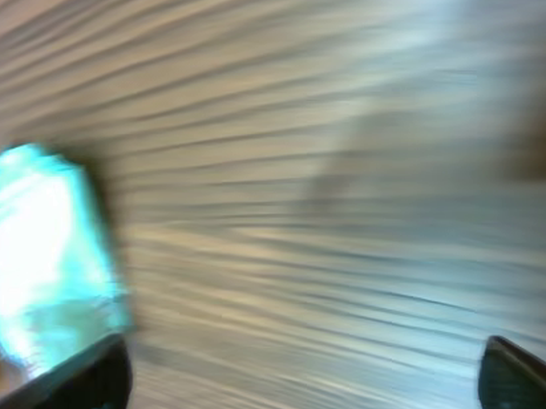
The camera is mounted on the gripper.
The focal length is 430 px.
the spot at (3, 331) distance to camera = 21.1 cm
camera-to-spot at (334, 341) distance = 17.2 cm
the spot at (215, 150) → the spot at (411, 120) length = 7.5 cm
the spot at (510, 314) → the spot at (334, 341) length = 6.8 cm
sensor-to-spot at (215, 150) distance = 16.6 cm
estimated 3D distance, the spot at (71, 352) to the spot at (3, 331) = 3.3 cm
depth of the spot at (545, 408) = 6.6 cm
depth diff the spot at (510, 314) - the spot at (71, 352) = -7.8 cm
